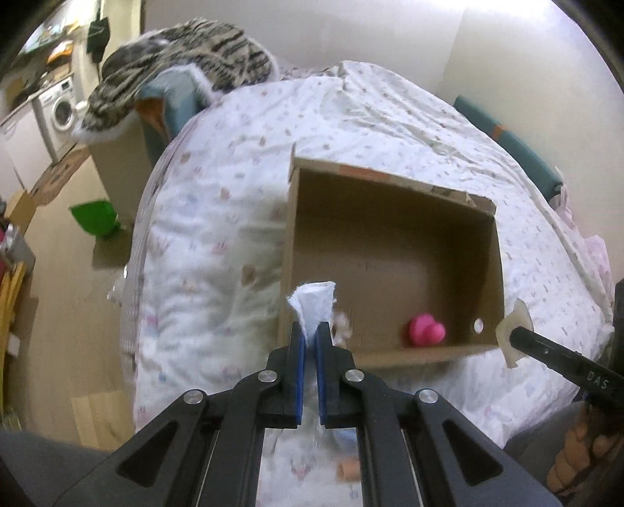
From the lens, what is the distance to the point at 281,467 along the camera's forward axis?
18.8 centimetres

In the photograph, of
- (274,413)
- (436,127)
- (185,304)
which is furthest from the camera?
(436,127)

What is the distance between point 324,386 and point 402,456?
0.041 metres

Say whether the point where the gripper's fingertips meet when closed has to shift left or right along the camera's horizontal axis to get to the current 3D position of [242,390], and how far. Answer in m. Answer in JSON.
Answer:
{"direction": "left", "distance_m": 0.022}

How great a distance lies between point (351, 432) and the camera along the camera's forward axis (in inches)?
7.76

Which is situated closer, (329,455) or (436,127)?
(329,455)

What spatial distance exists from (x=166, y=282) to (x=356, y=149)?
54.2 centimetres

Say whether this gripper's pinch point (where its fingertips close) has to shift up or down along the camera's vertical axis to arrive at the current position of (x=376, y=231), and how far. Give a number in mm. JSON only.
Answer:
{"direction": "up", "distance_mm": 83}

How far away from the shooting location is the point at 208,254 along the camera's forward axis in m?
0.309

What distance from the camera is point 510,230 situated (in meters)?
0.499

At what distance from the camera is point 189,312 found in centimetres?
26.5

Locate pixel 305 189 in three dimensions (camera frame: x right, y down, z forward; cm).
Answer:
(-0.3, -8.3, 25.5)

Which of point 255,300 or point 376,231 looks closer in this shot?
point 255,300

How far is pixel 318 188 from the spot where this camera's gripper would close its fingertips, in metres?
0.170

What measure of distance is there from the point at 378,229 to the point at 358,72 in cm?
119.2

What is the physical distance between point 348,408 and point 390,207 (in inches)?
10.25

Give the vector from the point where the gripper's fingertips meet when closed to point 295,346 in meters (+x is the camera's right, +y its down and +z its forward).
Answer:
(-0.006, 0.000, -0.032)

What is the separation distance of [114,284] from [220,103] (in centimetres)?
79.6

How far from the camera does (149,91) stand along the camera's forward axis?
0.883 ft

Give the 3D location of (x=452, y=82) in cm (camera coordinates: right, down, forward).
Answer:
(107.8, -136.9, 115.5)

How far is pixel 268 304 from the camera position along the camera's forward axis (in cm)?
29.4

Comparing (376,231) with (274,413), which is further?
(376,231)

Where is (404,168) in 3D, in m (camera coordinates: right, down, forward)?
(0.255, -0.258, 0.568)

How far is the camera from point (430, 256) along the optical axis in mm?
341

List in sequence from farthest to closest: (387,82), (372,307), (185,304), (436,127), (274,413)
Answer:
(387,82)
(436,127)
(372,307)
(185,304)
(274,413)

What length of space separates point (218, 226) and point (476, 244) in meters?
0.389

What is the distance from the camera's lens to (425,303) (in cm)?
32.1
